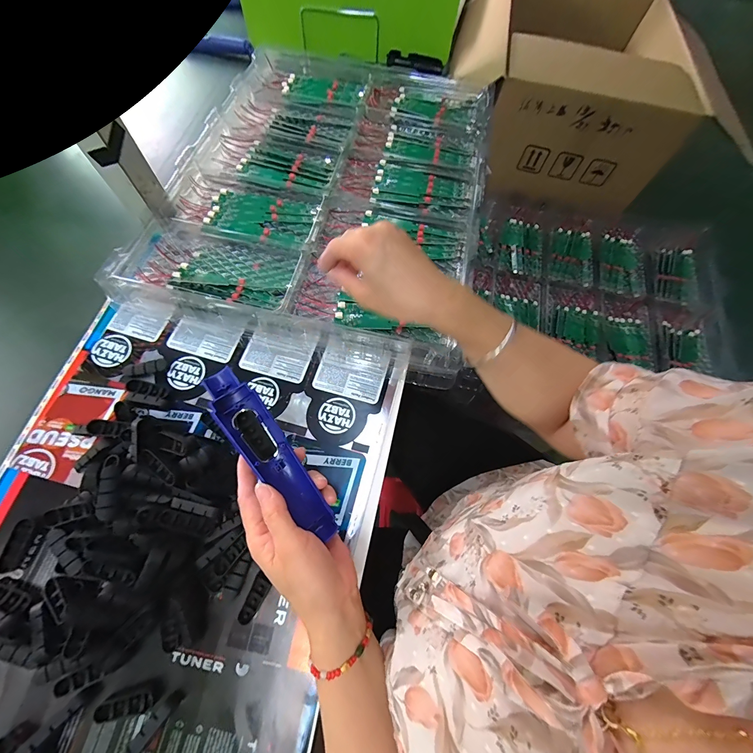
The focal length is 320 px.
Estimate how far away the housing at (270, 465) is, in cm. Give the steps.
Edge pixels: (214, 375), (328, 542)
Real size: about 17.9 cm
Size in the image = sqrt((328 - 214)^2 + (542 - 375)^2) = 202 px
Distance = focal length * real size / size in the image = 320 * 17.9 / 202 = 28.4 cm
